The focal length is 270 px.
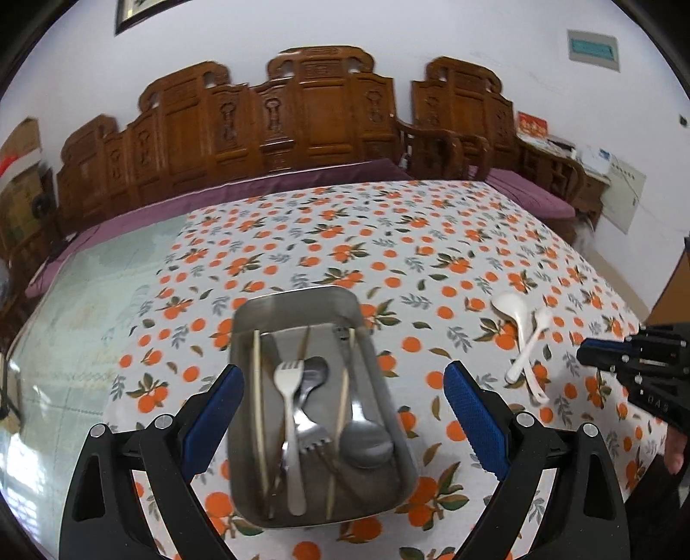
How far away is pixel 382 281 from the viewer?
1.155 ft

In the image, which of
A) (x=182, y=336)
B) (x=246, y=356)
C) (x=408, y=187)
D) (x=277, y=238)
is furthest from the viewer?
(x=408, y=187)

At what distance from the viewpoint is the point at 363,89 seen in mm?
1008

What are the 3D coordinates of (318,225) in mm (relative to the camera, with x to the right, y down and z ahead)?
(-48, -124, 476)

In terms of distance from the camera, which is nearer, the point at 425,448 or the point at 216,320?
the point at 425,448

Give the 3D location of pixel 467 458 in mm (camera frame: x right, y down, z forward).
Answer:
(106, 143, 179)

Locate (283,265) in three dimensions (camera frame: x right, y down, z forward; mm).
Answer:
(-91, -41, 386)

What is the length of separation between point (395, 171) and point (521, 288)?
0.902 metres

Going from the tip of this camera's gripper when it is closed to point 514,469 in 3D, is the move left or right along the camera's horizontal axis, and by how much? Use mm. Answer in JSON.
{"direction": "right", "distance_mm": 45}

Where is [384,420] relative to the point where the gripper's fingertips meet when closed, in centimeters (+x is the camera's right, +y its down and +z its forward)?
(3.5, 7.6, 8.0)

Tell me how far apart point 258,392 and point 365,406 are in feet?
0.331

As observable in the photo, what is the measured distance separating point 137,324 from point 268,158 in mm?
1050

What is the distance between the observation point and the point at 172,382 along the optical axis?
238 millimetres

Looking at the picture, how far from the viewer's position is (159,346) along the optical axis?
0.901 feet

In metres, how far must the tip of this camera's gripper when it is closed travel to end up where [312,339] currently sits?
0.155

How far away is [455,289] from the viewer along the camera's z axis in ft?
1.108

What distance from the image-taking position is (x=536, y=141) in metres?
1.176

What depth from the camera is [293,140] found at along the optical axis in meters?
1.081

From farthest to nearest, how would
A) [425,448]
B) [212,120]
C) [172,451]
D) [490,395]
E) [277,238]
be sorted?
[212,120], [277,238], [425,448], [490,395], [172,451]

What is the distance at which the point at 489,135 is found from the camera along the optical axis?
1.172 meters

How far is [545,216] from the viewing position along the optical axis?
32.94 inches

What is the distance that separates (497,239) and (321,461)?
46.7 cm

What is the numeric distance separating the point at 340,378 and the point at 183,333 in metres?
0.210

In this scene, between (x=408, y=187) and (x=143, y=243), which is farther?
(x=408, y=187)

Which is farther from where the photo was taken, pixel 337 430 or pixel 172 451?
pixel 337 430

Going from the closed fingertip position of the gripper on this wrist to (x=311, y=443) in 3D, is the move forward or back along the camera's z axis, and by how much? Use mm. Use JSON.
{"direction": "forward", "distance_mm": 66}

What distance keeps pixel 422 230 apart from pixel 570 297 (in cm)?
29.3
